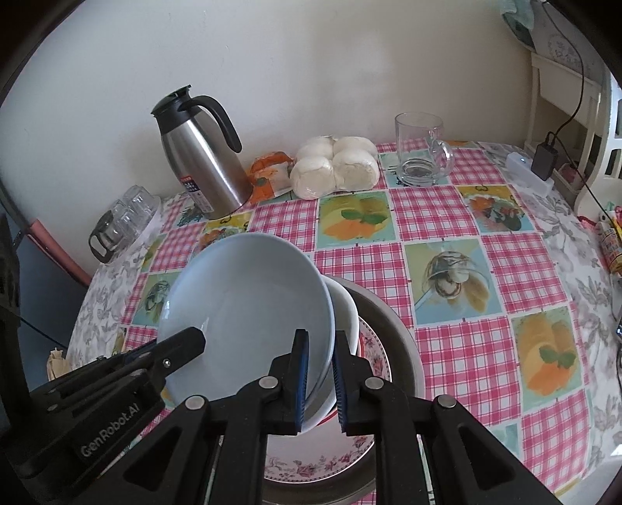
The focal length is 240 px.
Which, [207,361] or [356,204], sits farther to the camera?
[356,204]

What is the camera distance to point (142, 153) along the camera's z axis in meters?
0.506

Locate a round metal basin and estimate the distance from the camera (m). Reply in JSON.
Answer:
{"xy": [400, 338], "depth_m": 0.187}

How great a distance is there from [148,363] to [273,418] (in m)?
0.069

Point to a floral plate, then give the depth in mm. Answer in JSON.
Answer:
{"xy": [330, 462], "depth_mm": 152}

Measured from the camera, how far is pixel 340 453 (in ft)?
0.511

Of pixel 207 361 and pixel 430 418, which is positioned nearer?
pixel 430 418

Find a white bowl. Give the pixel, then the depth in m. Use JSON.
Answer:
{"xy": [344, 314], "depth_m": 0.133}

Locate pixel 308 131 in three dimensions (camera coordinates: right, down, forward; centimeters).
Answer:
(-1.7, -34.0, 49.8)

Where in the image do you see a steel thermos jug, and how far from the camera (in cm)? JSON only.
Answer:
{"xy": [202, 155], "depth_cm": 35.6}

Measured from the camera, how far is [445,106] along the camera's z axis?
0.397 meters

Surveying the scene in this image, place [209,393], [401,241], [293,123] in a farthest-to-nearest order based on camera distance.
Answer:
[293,123]
[401,241]
[209,393]

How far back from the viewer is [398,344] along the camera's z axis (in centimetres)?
18.5

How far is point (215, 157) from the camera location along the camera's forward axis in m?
0.375

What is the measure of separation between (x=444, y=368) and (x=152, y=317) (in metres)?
0.455

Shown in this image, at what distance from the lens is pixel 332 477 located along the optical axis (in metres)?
0.140

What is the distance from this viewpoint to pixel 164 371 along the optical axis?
0.311 feet

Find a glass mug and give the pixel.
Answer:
[419, 151]

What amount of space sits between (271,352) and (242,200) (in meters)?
0.397

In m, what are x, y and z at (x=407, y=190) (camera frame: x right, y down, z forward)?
(0.158, -0.141, 0.368)

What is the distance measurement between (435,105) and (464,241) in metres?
0.374

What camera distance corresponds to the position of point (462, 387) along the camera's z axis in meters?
0.193

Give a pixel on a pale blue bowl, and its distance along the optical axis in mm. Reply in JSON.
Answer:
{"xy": [248, 307], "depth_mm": 152}
